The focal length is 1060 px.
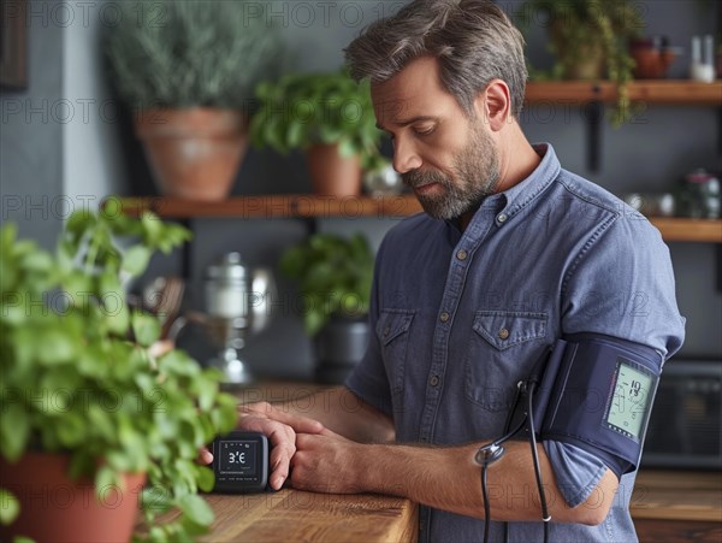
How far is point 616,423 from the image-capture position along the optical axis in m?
1.38

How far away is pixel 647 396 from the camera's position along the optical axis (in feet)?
4.58

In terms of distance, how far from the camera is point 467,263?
161 centimetres

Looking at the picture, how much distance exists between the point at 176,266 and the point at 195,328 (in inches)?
8.7

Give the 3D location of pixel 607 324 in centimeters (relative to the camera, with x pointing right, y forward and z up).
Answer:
(33, 140, -7)

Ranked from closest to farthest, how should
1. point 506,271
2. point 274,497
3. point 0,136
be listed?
point 274,497 < point 506,271 < point 0,136

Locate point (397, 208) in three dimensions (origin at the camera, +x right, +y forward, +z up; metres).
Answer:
(0.09, 2.73, 0.16)

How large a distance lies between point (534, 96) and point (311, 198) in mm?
639

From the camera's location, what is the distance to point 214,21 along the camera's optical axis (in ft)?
9.51

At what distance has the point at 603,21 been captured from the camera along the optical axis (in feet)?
8.97

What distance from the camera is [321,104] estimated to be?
2.78 meters

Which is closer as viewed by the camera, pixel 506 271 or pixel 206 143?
pixel 506 271

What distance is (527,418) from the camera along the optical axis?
1.40m

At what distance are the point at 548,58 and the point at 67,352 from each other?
2.50 meters

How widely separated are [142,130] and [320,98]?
20.2 inches

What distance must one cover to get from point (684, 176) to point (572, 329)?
1536 mm

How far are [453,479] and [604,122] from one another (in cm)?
183

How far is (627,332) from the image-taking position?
4.58ft

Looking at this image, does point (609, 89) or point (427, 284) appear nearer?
point (427, 284)

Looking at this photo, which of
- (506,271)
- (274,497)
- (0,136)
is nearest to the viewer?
(274,497)

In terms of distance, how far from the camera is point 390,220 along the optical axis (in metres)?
3.05

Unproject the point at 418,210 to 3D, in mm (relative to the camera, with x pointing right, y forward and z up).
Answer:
(147, 2717, 157)

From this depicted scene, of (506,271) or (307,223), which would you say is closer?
(506,271)
